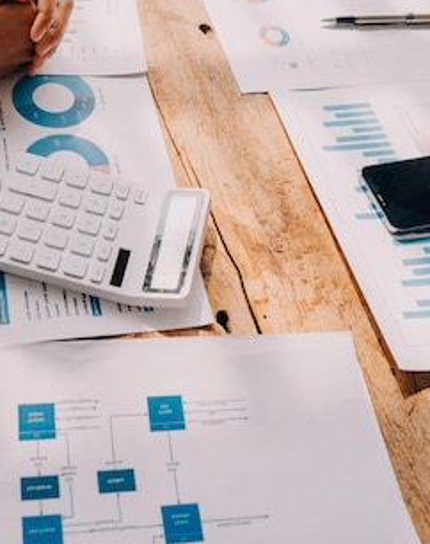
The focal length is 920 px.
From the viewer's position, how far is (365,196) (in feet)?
2.98

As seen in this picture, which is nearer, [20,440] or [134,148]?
[20,440]

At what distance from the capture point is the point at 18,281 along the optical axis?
2.54 ft

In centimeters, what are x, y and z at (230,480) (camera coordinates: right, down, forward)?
(1, 15, 70)

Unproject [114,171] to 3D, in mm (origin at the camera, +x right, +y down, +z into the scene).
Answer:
(-95, -95, 866)

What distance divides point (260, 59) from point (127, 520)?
1.77 ft

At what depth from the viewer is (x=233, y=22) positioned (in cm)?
104

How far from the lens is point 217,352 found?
766 millimetres

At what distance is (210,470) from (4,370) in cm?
17

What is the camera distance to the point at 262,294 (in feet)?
2.70

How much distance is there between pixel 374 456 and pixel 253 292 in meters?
0.17

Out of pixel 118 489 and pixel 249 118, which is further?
pixel 249 118

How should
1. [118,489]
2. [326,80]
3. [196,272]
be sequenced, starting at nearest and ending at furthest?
1. [118,489]
2. [196,272]
3. [326,80]

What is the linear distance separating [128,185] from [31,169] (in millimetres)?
90

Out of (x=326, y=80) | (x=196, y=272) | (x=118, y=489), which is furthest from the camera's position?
(x=326, y=80)

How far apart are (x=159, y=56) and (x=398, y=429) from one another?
466mm

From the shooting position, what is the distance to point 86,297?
782 millimetres

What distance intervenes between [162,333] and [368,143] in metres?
0.33

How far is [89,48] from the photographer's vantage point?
965 millimetres

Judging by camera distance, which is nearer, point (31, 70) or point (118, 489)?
point (118, 489)

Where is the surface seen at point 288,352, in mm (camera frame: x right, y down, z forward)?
(61, 66, 783)

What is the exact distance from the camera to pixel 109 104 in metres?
0.92

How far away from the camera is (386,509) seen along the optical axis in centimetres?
72
